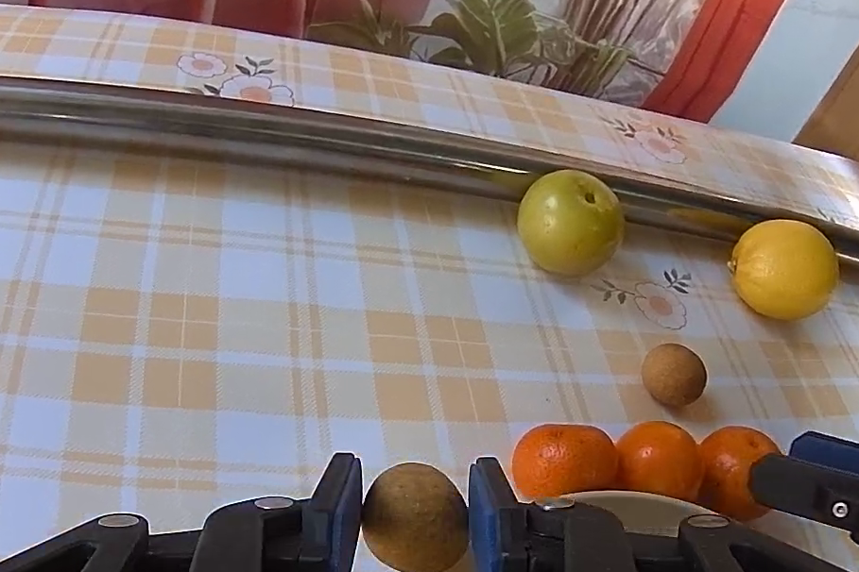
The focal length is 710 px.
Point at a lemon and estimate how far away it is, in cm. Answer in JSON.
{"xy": [782, 264], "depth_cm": 32.5}
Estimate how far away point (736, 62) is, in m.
0.74
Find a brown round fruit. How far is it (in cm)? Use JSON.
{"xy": [415, 512], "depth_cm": 13.2}
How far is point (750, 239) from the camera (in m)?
0.34
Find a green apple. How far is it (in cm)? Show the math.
Location: (567, 213)
Edge pixels: (545, 175), (595, 268)
Apparent size = sqrt((595 - 545)^2 + (268 - 175)^2) = 106 px
Physical size: about 4.7 cm
Depth = focal length * physical size / apparent size = 710 * 4.7 / 106 = 31.5 cm
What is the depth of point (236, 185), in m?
0.30
